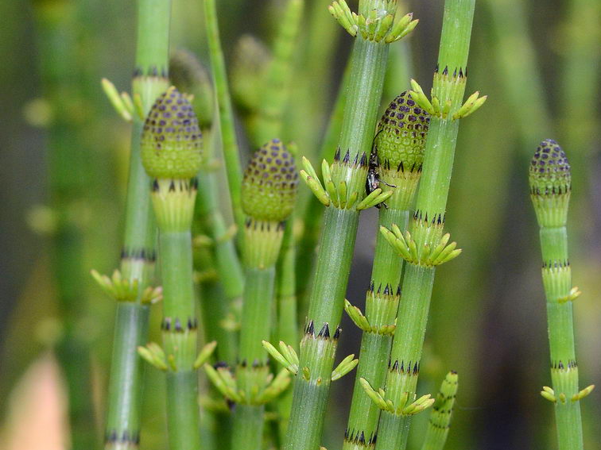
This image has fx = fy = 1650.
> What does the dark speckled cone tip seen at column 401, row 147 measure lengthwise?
1.5 centimeters
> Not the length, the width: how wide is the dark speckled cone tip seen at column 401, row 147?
0.7 centimeters
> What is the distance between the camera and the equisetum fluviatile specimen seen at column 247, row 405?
23.3 centimeters
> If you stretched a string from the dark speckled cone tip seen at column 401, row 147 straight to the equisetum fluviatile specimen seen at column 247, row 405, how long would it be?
4.6 centimeters
